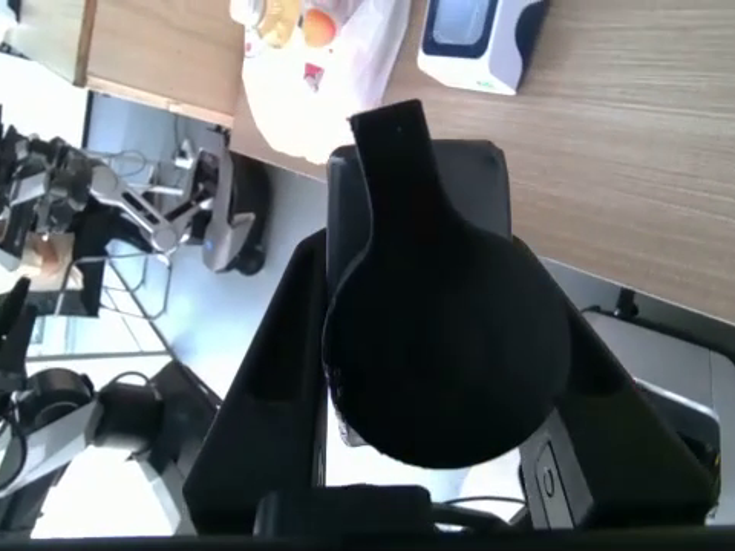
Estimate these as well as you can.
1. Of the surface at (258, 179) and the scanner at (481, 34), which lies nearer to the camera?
The scanner at (481, 34)
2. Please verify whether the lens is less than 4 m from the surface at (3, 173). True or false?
True
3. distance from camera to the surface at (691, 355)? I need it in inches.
36.2 in
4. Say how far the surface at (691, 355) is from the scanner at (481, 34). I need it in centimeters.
78.6 cm
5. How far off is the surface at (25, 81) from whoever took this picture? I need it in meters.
4.145 m
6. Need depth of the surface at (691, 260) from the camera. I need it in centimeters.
34.6 cm
